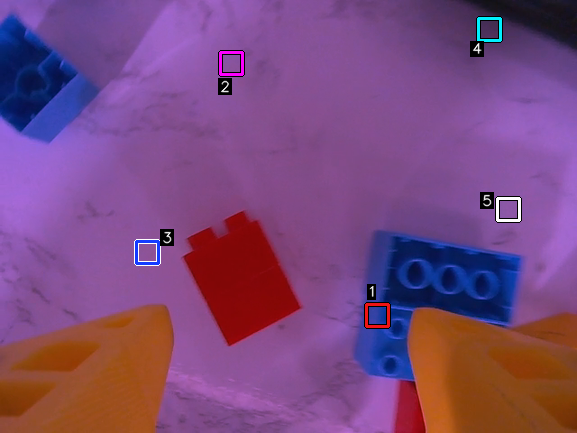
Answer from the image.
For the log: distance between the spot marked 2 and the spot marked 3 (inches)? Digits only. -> 3.7
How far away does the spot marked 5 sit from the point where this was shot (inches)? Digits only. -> 7.1
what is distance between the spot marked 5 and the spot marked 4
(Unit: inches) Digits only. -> 3.6
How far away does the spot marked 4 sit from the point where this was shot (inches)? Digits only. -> 6.9
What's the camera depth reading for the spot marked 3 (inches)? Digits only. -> 6.2
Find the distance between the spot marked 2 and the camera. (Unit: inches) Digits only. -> 6.3
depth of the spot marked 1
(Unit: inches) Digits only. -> 5.9
